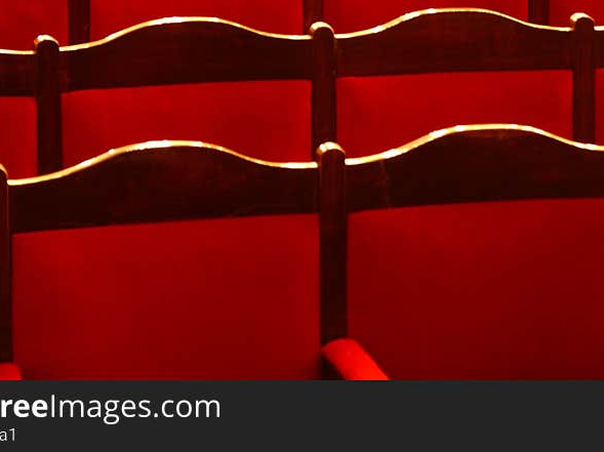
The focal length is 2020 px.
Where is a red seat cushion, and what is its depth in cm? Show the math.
Location: (169, 301)
Edge pixels: (13, 305), (317, 295)
Size in pixels = √((317 - 13)² + (305 - 295)²) = 304 px
Physical size ≈ 45.5 cm
Depth = focal length · physical size / size in pixels = 2020 · 45.5 / 304 = 302.3 cm
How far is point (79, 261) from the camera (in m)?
2.99
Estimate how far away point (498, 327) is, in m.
3.15
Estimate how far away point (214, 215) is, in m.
3.04
